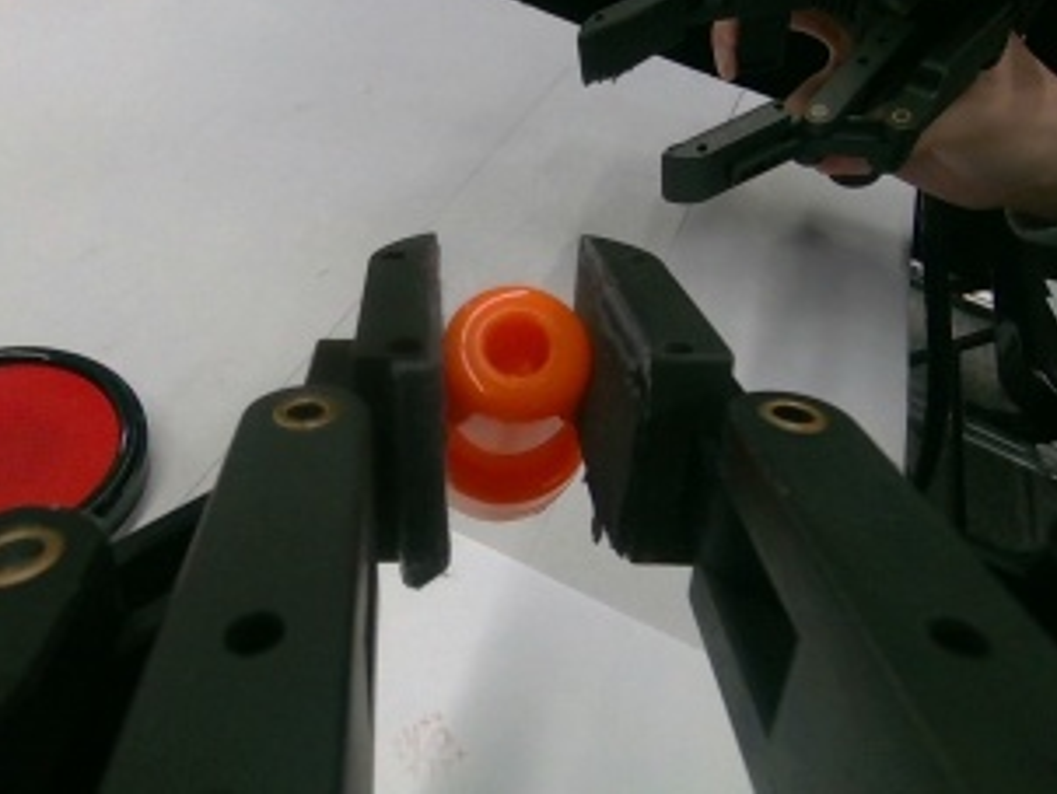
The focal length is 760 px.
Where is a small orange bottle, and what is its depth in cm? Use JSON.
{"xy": [512, 334], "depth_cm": 10.3}
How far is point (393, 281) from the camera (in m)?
0.098
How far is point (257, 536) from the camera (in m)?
0.061
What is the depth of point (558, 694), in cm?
19.2
